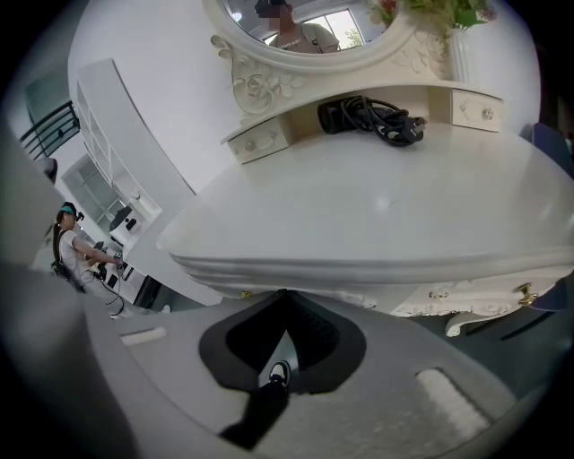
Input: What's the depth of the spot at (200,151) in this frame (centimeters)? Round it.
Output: 55 cm
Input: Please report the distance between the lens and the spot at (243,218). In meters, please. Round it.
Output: 0.15 m
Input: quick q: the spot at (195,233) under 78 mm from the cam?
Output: No
